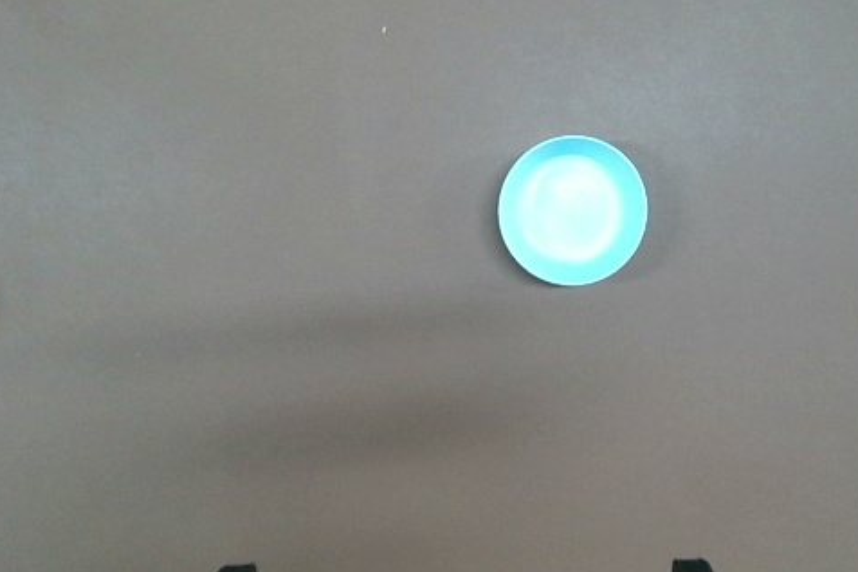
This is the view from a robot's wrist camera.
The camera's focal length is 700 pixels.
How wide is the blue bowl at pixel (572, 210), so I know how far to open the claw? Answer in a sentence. The physical width of the blue bowl at pixel (572, 210) comes out to 0.123 metres.
